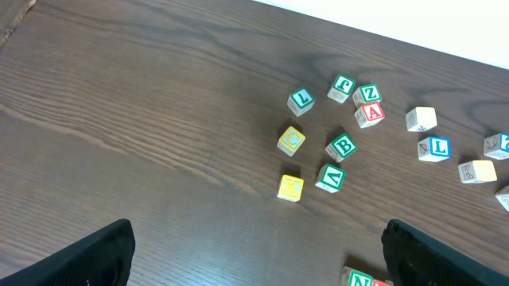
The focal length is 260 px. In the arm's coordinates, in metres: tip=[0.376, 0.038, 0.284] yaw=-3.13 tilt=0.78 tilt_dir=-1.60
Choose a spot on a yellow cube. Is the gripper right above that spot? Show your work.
Yellow cube: at (292, 183)
Spot straight below the gripper: (246, 230)
Offset right in the picture ≈ 0.062 m
Offset up in the picture ≈ 0.065 m
Picture right, in the arm's axes = (cos(yaw), sin(yaw)) = (cos(-3.13), sin(-3.13)) = (-1.000, -0.012)
Picture up, in the arm's axes = (-sin(yaw), cos(yaw)) = (0.012, -1.000)
Move = offset right · picture right + offset up · picture up = 0.062 · (-1.000, -0.012) + 0.065 · (0.012, -1.000) = (-0.061, -0.066) m
New position = tip + move = (0.376, 0.038) + (-0.061, -0.066) = (0.315, -0.028) m
Length of the move = √((-0.061)² + (-0.066)²) = 0.090 m
Lined up (within 0.02 m)? 0.090 ≥ 0.02, so no
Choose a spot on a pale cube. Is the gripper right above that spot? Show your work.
Pale cube: at (475, 170)
Spot straight below the gripper: (246, 230)
Offset right in the picture ≈ 0.335 m
Offset up in the picture ≈ 0.088 m
Picture right, in the arm's axes = (cos(yaw), sin(yaw)) = (cos(-3.13), sin(-3.13)) = (-1.000, -0.012)
Picture up, in the arm's axes = (-sin(yaw), cos(yaw)) = (0.012, -1.000)
Move = offset right · picture right + offset up · picture up = 0.335 · (-1.000, -0.012) + 0.088 · (0.012, -1.000) = (-0.334, -0.092) m
New position = tip + move = (0.376, 0.038) + (-0.334, -0.092) = (0.042, -0.054) m
Length of the move = √((-0.334)² + (-0.092)²) = 0.346 m
Lined up (within 0.02 m)? 0.346 ≥ 0.02, so no
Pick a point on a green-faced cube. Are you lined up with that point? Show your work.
Green-faced cube: at (343, 84)
Spot straight below the gripper: (246, 230)
Offset right in the picture ≈ 0.150 m
Offset up in the picture ≈ 0.223 m
Picture right, in the arm's axes = (cos(yaw), sin(yaw)) = (cos(-3.13), sin(-3.13)) = (-1.000, -0.012)
Picture up, in the arm's axes = (-sin(yaw), cos(yaw)) = (0.012, -1.000)
Move = offset right · picture right + offset up · picture up = 0.150 · (-1.000, -0.012) + 0.223 · (0.012, -1.000) = (-0.147, -0.225) m
New position = tip + move = (0.376, 0.038) + (-0.147, -0.225) = (0.229, -0.187) m
Length of the move = √((-0.147)² + (-0.225)²) = 0.269 m
Lined up (within 0.02 m)? 0.269 ≥ 0.02, so no
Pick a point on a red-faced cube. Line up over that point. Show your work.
Red-faced cube: at (370, 114)
Spot straight below the gripper: (246, 230)
Offset right in the picture ≈ 0.186 m
Offset up in the picture ≈ 0.173 m
Picture right, in the arm's axes = (cos(yaw), sin(yaw)) = (cos(-3.13), sin(-3.13)) = (-1.000, -0.012)
Picture up, in the arm's axes = (-sin(yaw), cos(yaw)) = (0.012, -1.000)
Move = offset right · picture right + offset up · picture up = 0.186 · (-1.000, -0.012) + 0.173 · (0.012, -1.000) = (-0.184, -0.175) m
New position = tip + move = (0.376, 0.038) + (-0.184, -0.175) = (0.192, -0.137) m
Length of the move = √((-0.184)² + (-0.175)²) = 0.254 m
Lined up to begin with (within 0.02 m)? 0.254 ≥ 0.02, so no
